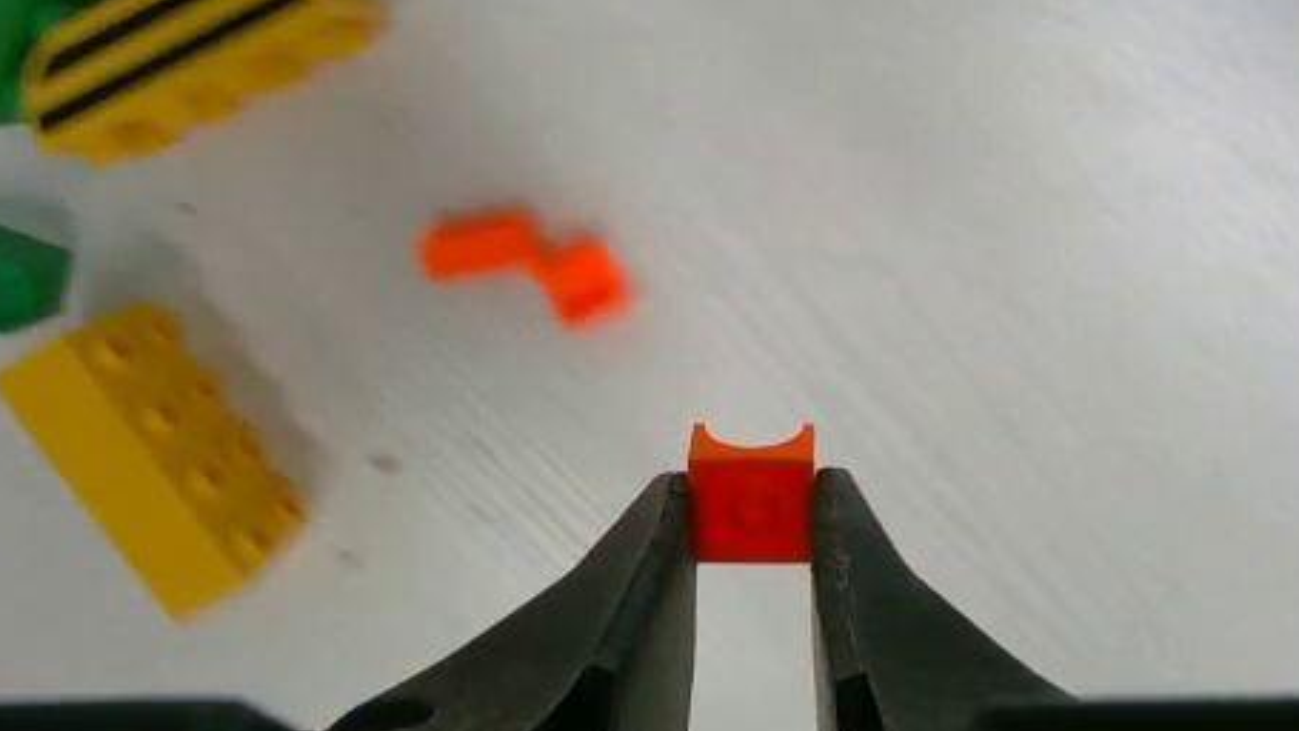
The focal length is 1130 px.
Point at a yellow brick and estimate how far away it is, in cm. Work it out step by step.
Position in the image: (127, 418)
Endpoints: (73, 335), (243, 579)
Apparent size = sqrt((243 - 73)^2 + (579 - 335)^2) = 297 px
Actual size: about 5.8 cm
Distance from the camera = focal length * actual size / apparent size = 1130 * 5.8 / 297 = 22.1 cm
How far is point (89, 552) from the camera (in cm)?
26.2
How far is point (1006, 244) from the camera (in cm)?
24.2
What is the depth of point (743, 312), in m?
0.247
